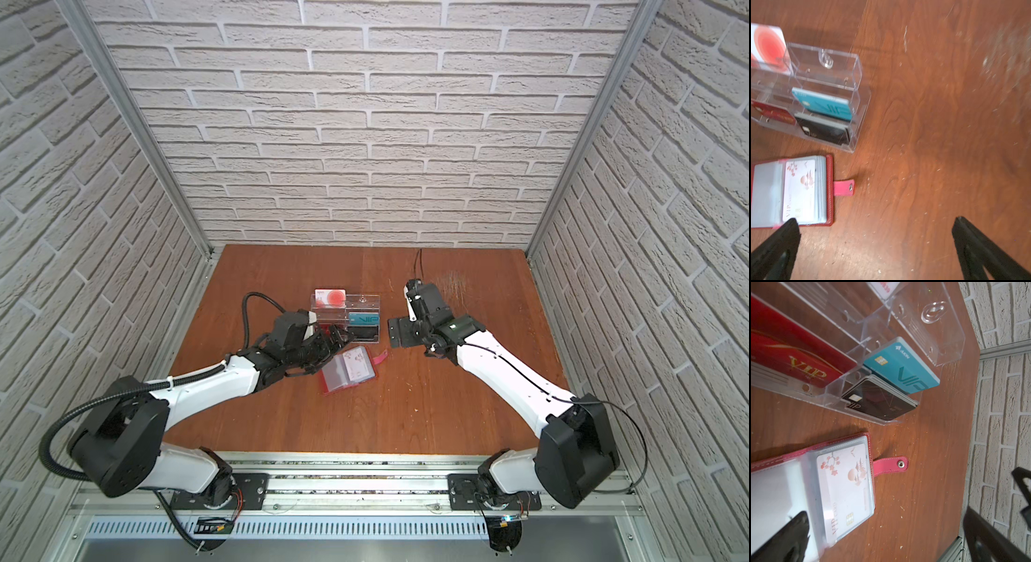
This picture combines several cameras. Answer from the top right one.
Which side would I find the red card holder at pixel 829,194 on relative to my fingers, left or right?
left
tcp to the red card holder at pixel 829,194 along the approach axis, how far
12.5 cm
